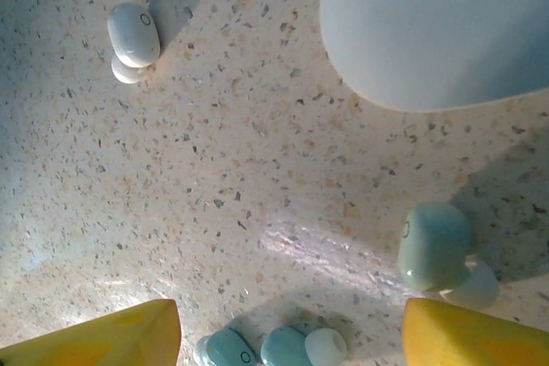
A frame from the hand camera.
(1) If this photo were flipped top-to-bottom, would the pale green earbud at pixel (432, 246) be to the left or right of the white earbud at pixel (134, 33)?
Solution: right
(2) Does hugging the left side of the frame give less or more clearance from the pale green earbud at pixel (432, 246) than hugging the right side?
Solution: more
(3) Suppose you skip the white earbud at pixel (134, 33) except when it is farther from the camera than the pale green earbud at pixel (432, 246). Do you skip the white earbud at pixel (134, 33)?
Solution: no
(4) Would the white earbud at pixel (134, 33) be cut away before the middle if you cropped the photo bit by bit from its right side?
Solution: no
(5) If rows were numbered upward starting from the bottom edge, which of the white earbud at pixel (134, 33) or the pale green earbud at pixel (432, 246) would be in a higher-numbered row?
Solution: the white earbud
(6) Would it be incorrect to say the pale green earbud at pixel (432, 246) sits farther from the lens than the white earbud at pixel (134, 33)?
Solution: yes
